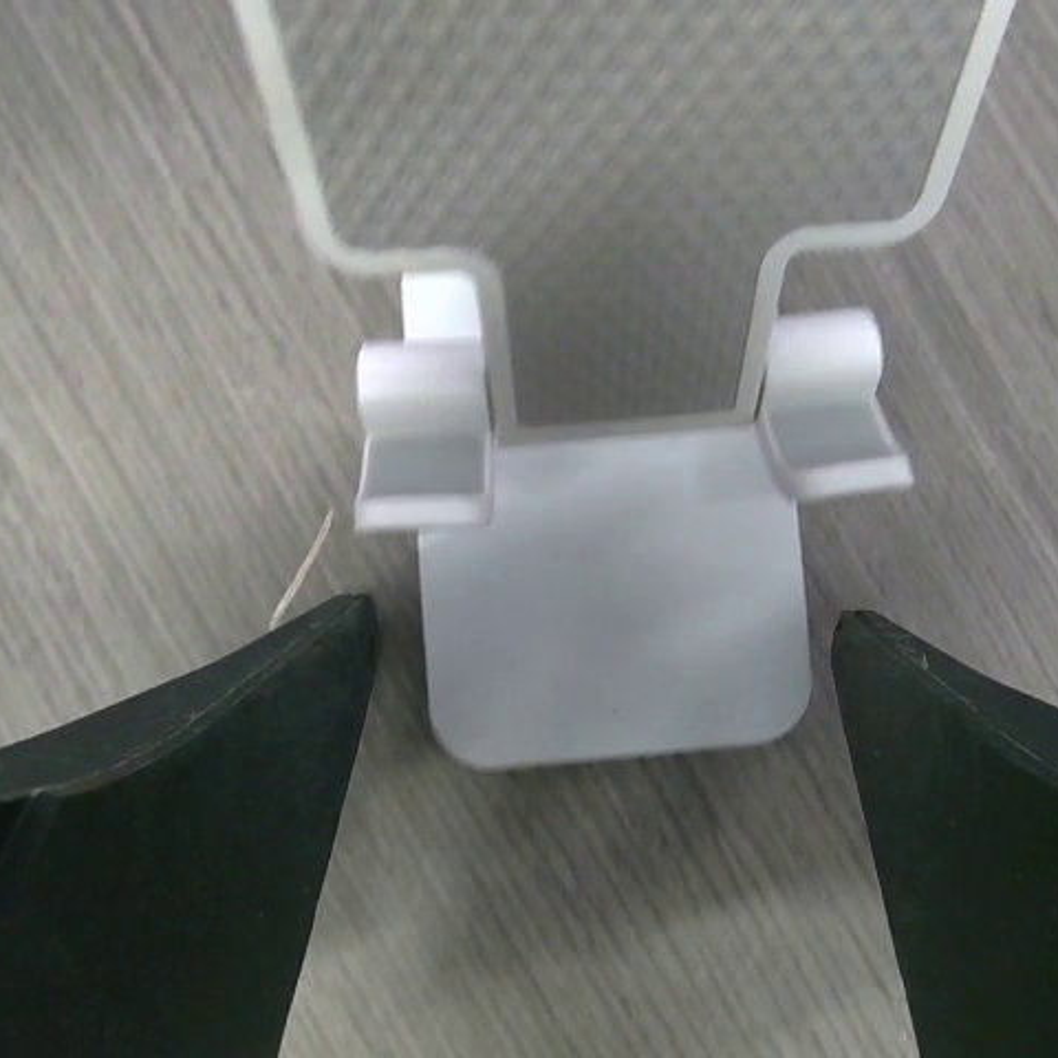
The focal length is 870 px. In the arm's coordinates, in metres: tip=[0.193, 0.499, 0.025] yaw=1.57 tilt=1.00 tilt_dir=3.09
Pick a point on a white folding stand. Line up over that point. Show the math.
White folding stand: pixel (616, 611)
Going straight down, the gripper lands at: (598, 632)
Error right in the picture: about 0.003 m
Error up in the picture: about 0.004 m
Picture right, in the arm's axes = (cos(yaw), sin(yaw)) = (cos(1.57), sin(1.57)) = (0.001, 1.000)
Picture up, in the arm's axes = (-sin(yaw), cos(yaw)) = (-1.000, 0.001)
Move = error right * picture right + error up * picture up = 0.003 * (0.001, 1.000) + 0.004 * (-1.000, 0.001) = (-0.004, 0.003) m
Target = tip + move = (0.193, 0.499) + (-0.004, 0.003) = (0.189, 0.502) m
Length of the move = sqrt((-0.004)^2 + 0.003^2) = 0.005 m
Lined up to begin with (within 0.02 m)? 0.005 < 0.02, so yes
